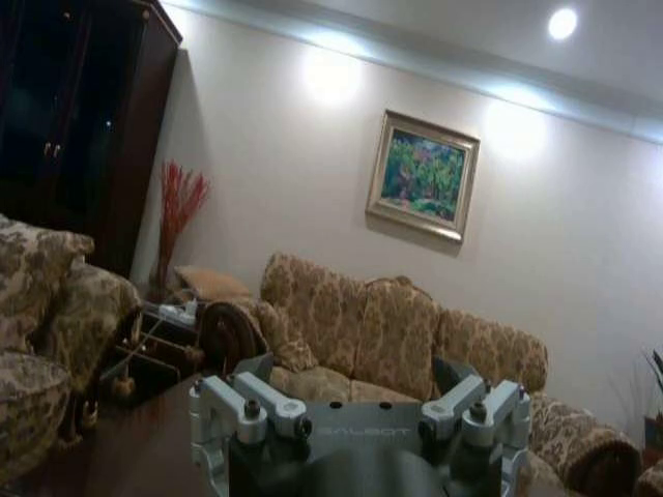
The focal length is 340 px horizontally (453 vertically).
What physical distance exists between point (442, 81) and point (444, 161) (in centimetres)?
52.1

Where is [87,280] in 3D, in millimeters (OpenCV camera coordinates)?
(-980, 83, 1314)

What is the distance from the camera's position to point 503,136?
2.752 meters

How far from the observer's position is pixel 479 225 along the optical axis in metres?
2.717

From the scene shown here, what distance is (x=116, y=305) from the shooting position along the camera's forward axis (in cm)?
132.2

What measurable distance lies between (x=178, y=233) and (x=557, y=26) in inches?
125.17

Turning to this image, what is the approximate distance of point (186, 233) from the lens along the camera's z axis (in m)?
2.797

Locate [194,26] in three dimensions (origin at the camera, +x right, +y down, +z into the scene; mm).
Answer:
(-1244, -1480, 2924)

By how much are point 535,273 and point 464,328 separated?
2.630 feet

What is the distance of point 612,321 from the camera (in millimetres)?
2626

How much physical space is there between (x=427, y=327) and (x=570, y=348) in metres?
1.233

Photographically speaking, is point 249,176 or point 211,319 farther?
point 249,176

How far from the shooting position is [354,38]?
2.854 meters

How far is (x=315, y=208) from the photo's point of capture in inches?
109.31

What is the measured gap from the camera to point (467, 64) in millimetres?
2790

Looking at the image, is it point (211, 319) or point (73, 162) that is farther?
point (73, 162)

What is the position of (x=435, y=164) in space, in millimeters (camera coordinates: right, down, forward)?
(808, -538, 2743)

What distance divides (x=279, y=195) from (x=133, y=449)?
2.216 m

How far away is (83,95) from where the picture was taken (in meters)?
2.460

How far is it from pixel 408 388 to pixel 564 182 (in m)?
1.811

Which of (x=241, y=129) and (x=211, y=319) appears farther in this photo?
(x=241, y=129)
